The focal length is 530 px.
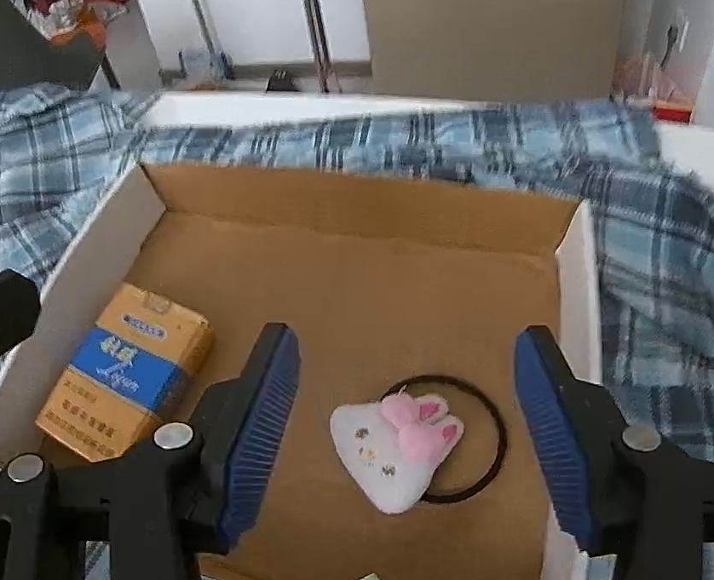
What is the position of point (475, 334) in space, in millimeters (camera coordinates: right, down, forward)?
(53, 21, 233)

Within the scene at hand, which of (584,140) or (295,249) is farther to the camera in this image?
(584,140)

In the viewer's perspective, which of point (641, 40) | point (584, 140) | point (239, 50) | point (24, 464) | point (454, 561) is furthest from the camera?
point (239, 50)

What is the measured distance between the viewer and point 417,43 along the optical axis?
970mm

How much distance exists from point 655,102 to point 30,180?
1.256 m

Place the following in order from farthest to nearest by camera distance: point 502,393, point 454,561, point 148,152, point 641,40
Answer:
1. point 641,40
2. point 148,152
3. point 502,393
4. point 454,561

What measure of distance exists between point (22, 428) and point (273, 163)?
0.679 feet

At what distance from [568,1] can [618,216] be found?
31.19 inches

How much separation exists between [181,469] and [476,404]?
0.158 metres

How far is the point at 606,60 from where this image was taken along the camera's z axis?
89.8 centimetres

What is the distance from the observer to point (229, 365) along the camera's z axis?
23.8 centimetres

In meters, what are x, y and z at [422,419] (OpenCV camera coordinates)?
(0.023, 0.049, 0.190)

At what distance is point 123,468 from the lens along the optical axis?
7.4 centimetres

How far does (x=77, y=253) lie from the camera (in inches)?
9.40

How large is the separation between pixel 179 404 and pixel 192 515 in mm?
167

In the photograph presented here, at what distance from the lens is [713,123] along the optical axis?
40.56 inches

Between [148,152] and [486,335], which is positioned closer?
[486,335]

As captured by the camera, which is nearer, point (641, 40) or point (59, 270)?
point (59, 270)

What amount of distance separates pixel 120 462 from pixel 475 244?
8.22 inches

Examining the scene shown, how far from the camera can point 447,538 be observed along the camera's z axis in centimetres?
18.4

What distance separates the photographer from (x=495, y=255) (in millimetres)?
254

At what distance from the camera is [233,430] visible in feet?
0.282

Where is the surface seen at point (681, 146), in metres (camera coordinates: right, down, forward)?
(0.213, -0.087, 0.287)
